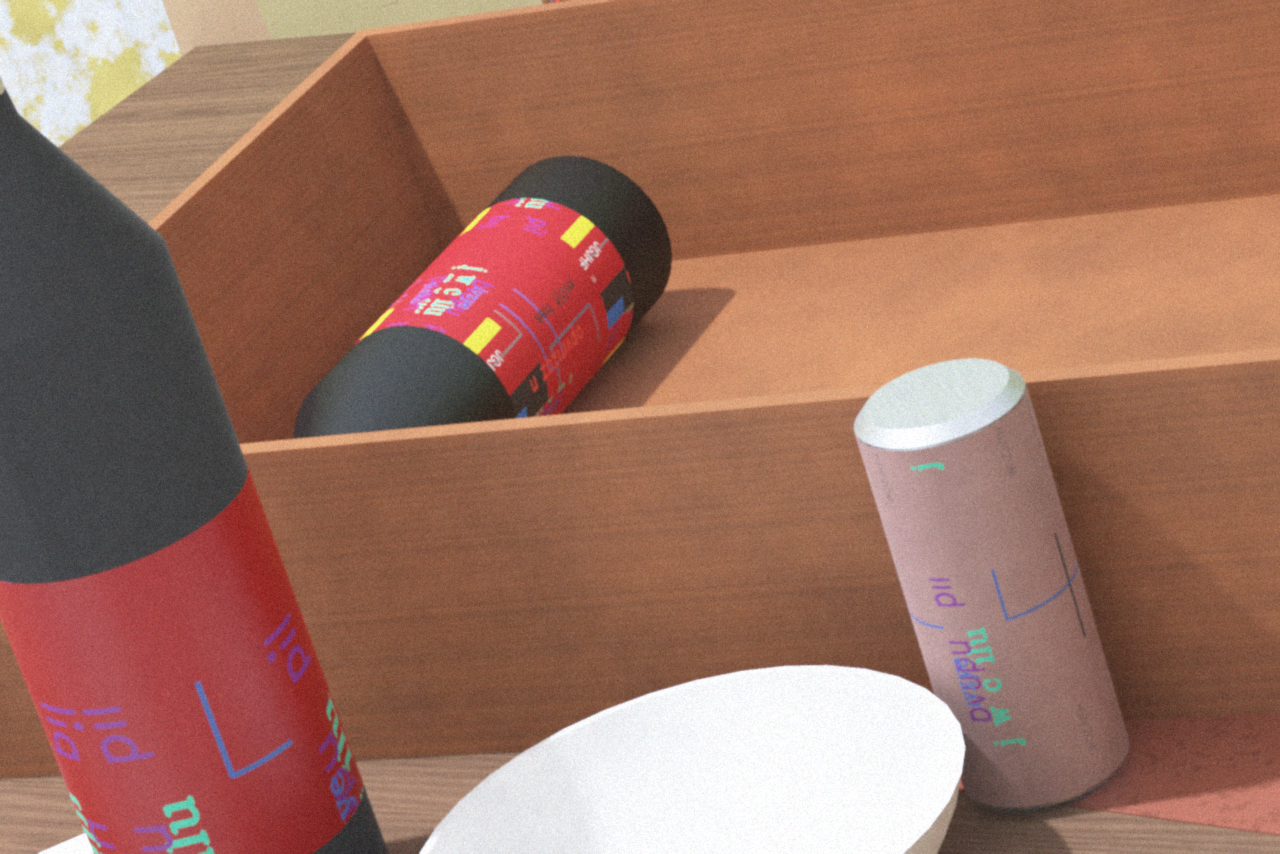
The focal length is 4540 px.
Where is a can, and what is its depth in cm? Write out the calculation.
Pixel: (993, 583)
Edges: (927, 366), (1060, 807)
Apparent size = √((1060 − 927)² + (807 − 366)²) = 461 px
Real size ≈ 14.0 cm
Distance = focal length × real size ÷ apparent size = 4540 × 14.0 ÷ 461 = 137.9 cm
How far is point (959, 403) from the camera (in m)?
1.342
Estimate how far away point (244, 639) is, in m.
1.389
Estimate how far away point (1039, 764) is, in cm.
137.4
